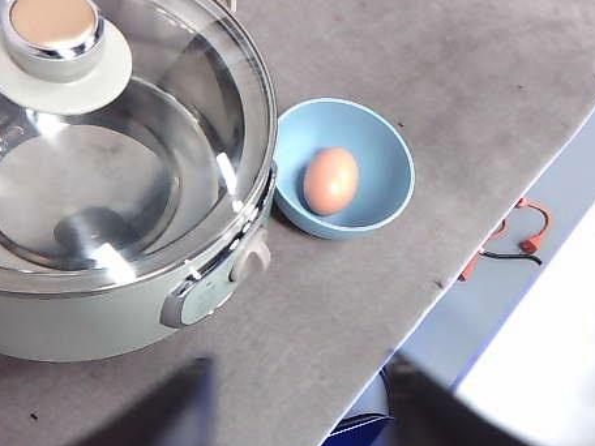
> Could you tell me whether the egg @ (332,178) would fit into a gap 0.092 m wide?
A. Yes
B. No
A
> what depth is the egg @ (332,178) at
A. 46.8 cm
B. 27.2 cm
A
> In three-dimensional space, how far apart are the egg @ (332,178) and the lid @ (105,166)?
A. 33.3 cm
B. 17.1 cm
B
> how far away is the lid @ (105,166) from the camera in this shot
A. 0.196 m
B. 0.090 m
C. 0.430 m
C
